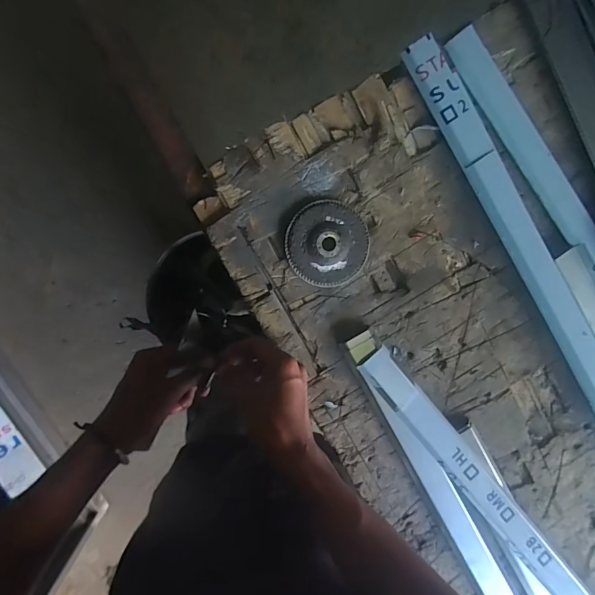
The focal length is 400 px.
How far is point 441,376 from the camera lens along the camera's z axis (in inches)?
19.32

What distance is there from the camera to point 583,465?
1.710 feet

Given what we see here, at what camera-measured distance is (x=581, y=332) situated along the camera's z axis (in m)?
0.477

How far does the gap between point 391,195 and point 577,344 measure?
0.288m

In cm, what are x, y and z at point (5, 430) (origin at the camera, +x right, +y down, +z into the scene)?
(-82.5, 37.6, 114.0)

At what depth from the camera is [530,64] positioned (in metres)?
0.459

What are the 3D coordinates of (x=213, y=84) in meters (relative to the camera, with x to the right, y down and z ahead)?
(-0.253, -0.643, 1.217)

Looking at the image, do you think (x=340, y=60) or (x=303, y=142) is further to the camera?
(x=340, y=60)

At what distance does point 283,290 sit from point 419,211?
181 millimetres

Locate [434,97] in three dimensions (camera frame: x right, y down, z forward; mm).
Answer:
(146, -213, 430)

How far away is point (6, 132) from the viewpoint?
1.165 m

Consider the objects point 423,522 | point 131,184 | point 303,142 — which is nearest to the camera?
point 303,142

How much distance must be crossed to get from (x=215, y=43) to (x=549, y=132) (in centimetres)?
105.1

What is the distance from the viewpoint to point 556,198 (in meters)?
0.474

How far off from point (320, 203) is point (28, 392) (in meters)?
1.204

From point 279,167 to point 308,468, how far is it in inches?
12.01

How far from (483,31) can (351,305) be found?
0.338m

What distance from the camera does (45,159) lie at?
1.175 metres

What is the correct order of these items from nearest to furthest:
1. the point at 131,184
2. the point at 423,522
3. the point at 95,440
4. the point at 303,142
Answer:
the point at 95,440 → the point at 303,142 → the point at 423,522 → the point at 131,184

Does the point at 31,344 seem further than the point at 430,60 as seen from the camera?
Yes

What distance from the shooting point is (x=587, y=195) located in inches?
19.05

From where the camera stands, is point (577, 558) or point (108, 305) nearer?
point (577, 558)

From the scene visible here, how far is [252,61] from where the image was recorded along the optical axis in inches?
47.34
